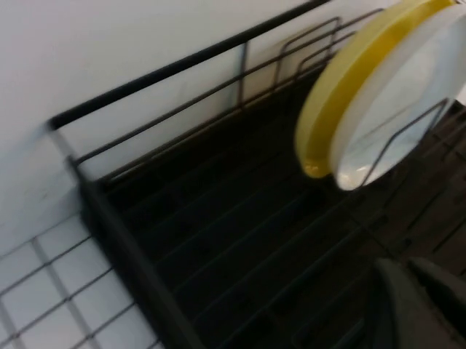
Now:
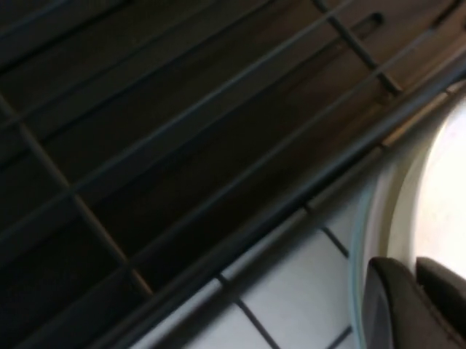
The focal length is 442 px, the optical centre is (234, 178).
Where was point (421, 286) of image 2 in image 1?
on the gripper
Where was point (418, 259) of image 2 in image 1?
on the gripper
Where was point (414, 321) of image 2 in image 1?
on the gripper
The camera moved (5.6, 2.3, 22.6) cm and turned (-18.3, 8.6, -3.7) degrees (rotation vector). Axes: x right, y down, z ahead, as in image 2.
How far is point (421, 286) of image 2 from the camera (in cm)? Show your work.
In image 1: it moves with the camera, so can't triangulate
Depth by eye ≈ 10.2 cm
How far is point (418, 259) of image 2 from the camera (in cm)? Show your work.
In image 1: it moves with the camera, so can't triangulate
Depth by eye ≈ 11.3 cm
